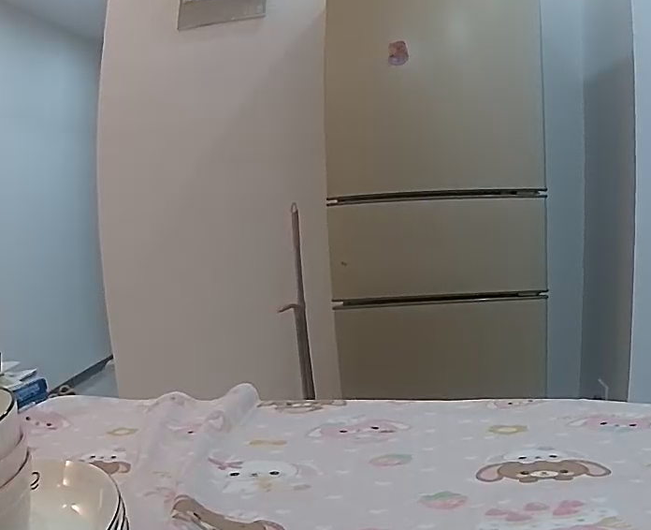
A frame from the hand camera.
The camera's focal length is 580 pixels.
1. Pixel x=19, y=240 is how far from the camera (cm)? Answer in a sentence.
The range from the camera to pixel x=19, y=240 is 312.3 cm.
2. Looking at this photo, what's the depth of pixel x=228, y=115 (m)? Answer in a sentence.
From where the picture was taken, pixel x=228, y=115 is about 1.881 m away.
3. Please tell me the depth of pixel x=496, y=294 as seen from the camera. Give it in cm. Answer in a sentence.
The depth of pixel x=496, y=294 is 131.3 cm.
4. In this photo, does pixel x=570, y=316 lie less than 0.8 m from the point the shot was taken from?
No
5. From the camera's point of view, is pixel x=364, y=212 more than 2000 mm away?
No
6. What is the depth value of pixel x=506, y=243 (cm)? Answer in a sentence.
Measured from the camera, pixel x=506, y=243 is 130.0 cm away.
